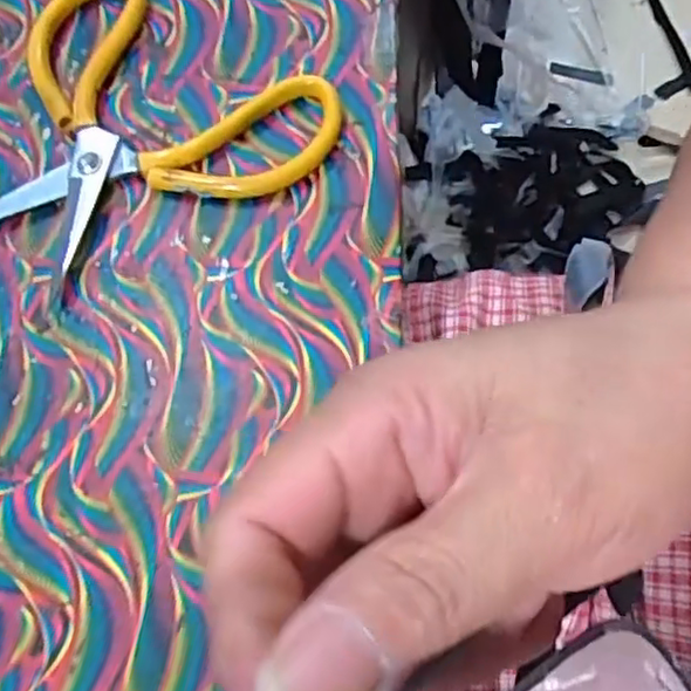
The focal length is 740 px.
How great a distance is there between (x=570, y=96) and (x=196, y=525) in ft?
3.591

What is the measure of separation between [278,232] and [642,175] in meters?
0.952

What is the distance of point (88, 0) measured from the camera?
1.338ft

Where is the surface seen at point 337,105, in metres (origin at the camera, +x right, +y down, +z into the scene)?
(-0.003, -0.118, 0.370)

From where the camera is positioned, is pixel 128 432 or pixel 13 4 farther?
pixel 13 4

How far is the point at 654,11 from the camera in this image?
1.290m

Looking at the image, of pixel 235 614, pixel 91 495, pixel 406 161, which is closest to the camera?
pixel 235 614

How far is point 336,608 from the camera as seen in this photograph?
117 mm

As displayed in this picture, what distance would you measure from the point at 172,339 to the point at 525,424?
0.229 metres

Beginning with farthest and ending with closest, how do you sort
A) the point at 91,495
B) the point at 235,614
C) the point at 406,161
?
the point at 406,161 > the point at 91,495 > the point at 235,614

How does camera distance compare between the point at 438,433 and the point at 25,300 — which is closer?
the point at 438,433

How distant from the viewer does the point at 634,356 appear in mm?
146

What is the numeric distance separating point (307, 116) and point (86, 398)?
0.173 meters

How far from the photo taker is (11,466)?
317 millimetres

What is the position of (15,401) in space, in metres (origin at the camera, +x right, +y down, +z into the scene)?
(-0.144, 0.025, 0.329)

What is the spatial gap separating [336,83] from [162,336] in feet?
0.516

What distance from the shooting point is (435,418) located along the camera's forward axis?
0.143m

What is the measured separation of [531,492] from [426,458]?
0.023m

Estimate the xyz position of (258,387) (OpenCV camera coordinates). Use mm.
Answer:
(-38, 18, 322)

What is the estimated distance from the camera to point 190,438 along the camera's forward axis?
12.44 inches

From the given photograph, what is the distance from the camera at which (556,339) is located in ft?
0.489

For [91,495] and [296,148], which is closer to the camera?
[91,495]

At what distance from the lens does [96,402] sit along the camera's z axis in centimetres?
32.6
